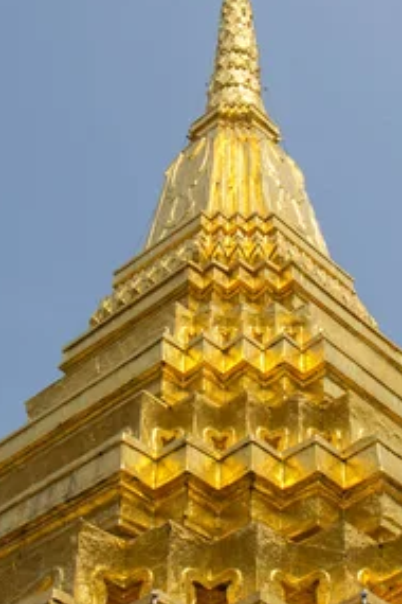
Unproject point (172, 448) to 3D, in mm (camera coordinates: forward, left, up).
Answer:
(11734, 267, -1372)

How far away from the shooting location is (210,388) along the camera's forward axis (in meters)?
13.6

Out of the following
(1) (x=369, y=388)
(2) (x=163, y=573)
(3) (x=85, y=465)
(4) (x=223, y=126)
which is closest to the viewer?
(2) (x=163, y=573)

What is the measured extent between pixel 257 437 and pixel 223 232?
6606 millimetres

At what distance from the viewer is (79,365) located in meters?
17.4

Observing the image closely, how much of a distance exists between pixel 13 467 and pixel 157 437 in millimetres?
3554

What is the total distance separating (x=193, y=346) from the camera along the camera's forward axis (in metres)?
13.9

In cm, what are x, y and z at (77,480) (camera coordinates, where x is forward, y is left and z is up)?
(1195, 118, -170)

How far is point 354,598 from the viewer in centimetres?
927

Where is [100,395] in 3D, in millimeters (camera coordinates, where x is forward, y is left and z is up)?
(14514, 1165, -1081)

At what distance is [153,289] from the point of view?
17.0 metres

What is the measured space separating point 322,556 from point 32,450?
584cm

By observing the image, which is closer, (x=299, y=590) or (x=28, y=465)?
(x=299, y=590)

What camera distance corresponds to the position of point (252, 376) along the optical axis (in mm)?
13554

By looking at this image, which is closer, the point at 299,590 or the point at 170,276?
the point at 299,590

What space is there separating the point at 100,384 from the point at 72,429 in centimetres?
62

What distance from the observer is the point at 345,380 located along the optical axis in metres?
13.9

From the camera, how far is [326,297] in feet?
54.9

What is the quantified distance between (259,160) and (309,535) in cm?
1085

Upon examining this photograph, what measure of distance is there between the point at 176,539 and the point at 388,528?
6.79 feet

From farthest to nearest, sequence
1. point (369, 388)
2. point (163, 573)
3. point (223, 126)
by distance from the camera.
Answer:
point (223, 126) > point (369, 388) > point (163, 573)

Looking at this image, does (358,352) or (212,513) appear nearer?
(212,513)

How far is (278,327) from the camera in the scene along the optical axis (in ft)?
48.0
